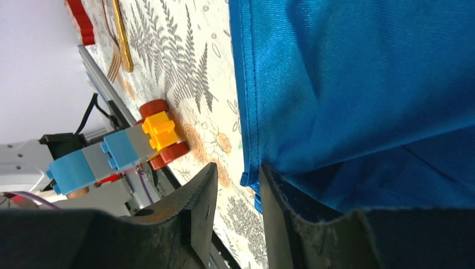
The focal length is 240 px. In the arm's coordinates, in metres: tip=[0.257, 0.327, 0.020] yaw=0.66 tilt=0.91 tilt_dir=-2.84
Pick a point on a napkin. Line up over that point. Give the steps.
Napkin: pixel (358, 84)
Going straight down, the gripper lands at: (247, 162)
Gap right in the image ≈ 0.050 m
Gap up in the image ≈ 0.063 m
Image right, in the arm's axes = (cos(yaw), sin(yaw)) = (cos(0.66), sin(0.66)) = (0.790, 0.613)
Image up, in the arm's axes = (-sin(yaw), cos(yaw)) = (-0.613, 0.790)
Move = gap right × image right + gap up × image up = 0.050 × (0.790, 0.613) + 0.063 × (-0.613, 0.790) = (0.001, 0.080) m
Target = tip + move = (0.257, 0.327) + (0.001, 0.080) = (0.258, 0.407) m
Distance to move = √(0.001² + 0.080²) = 0.080 m
Lined up before moving (within 0.02 m)? 0.080 ≥ 0.02, so no
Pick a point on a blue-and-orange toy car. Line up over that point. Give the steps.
Blue-and-orange toy car: pixel (123, 151)
Going straight down, the gripper lands at: (247, 162)
Gap right in the image ≈ -0.117 m
Gap up in the image ≈ -0.036 m, ignoring height (the point only appears above the landing spot because of the viewpoint)
Image right, in the arm's axes = (cos(yaw), sin(yaw)) = (cos(0.66), sin(0.66)) = (0.790, 0.613)
Image up, in the arm's axes = (-sin(yaw), cos(yaw)) = (-0.613, 0.790)
Move = gap right × image right + gap up × image up = -0.117 × (0.790, 0.613) + (-0.036) × (-0.613, 0.790) = (-0.070, -0.100) m
Target = tip + move = (0.257, 0.327) + (-0.070, -0.100) = (0.187, 0.227) m
Distance to move = √((-0.070)² + (-0.100)²) = 0.122 m
Lined up before moving (within 0.02 m)? 0.122 ≥ 0.02, so no
